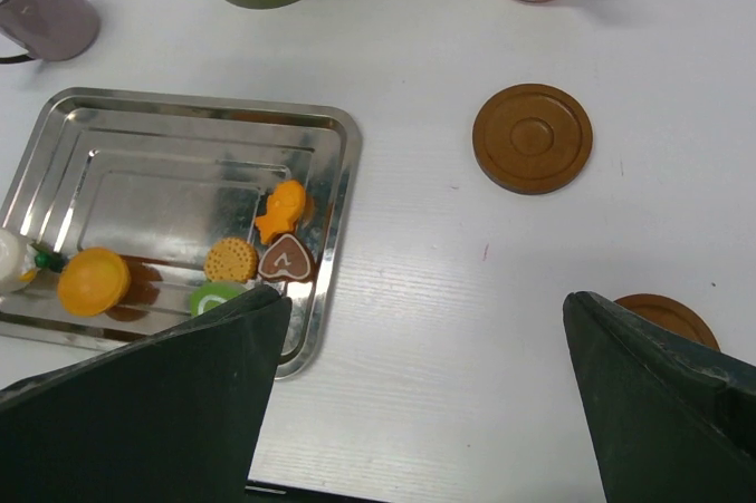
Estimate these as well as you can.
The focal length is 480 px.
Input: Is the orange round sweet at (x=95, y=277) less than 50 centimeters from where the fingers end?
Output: yes
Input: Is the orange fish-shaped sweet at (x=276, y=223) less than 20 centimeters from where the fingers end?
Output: no
